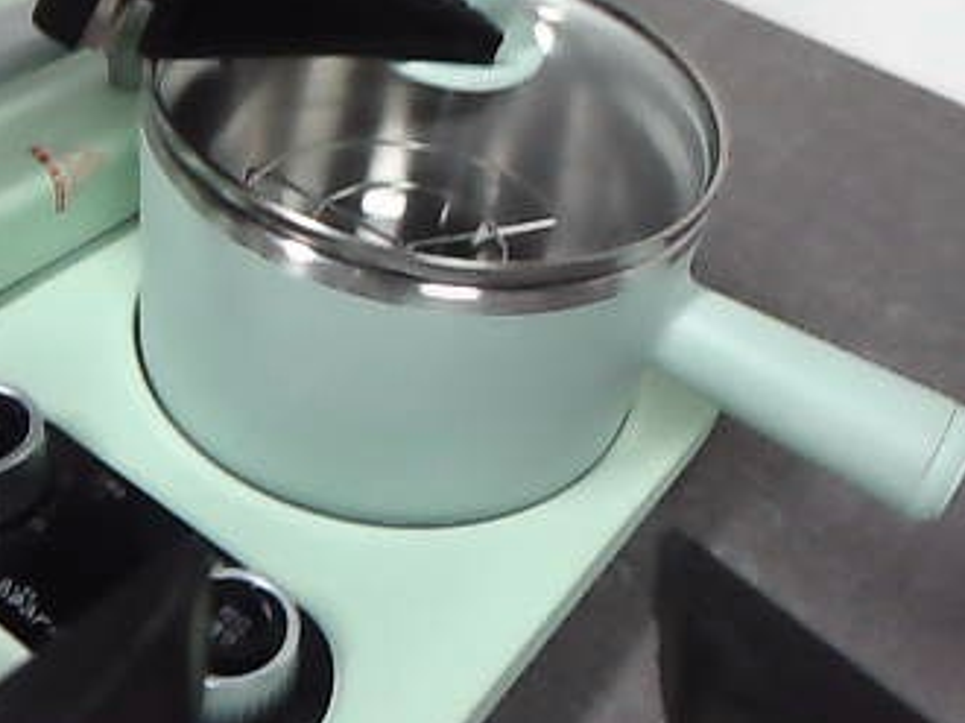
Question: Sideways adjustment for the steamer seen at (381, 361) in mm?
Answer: 12mm left

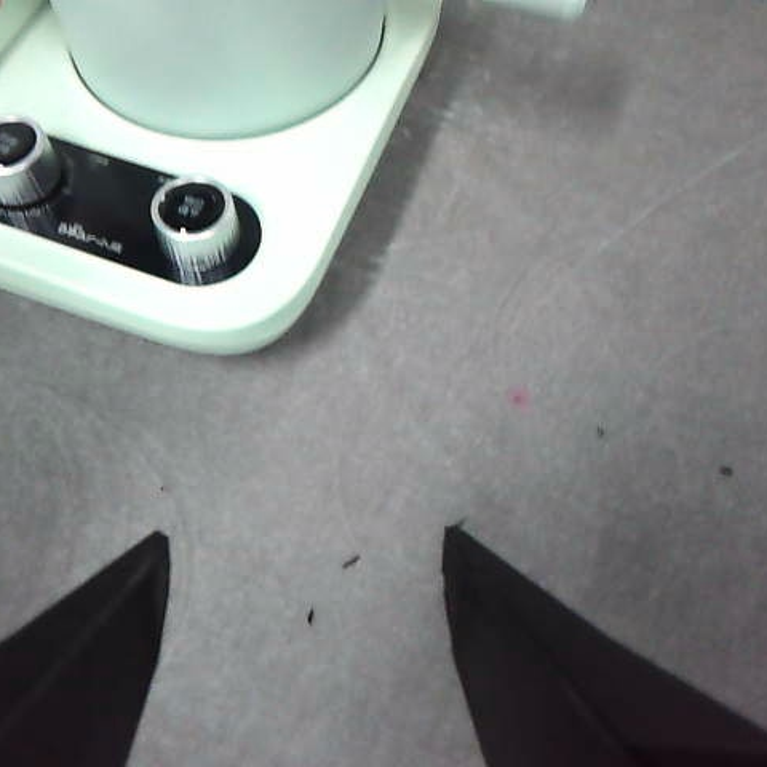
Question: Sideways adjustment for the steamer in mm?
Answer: 33mm left

